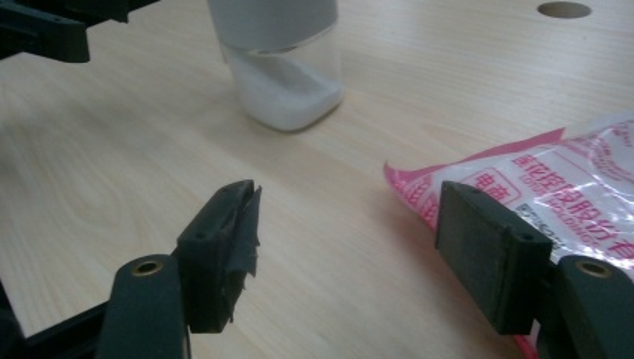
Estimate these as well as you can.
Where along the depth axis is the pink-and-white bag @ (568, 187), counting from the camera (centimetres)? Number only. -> 12.5
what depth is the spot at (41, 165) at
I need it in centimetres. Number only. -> 26.7
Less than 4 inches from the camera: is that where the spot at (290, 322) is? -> No.
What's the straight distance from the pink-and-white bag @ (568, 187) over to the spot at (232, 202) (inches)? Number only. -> 5.0
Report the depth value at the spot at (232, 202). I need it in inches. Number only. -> 3.3
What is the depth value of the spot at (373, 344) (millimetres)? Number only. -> 144
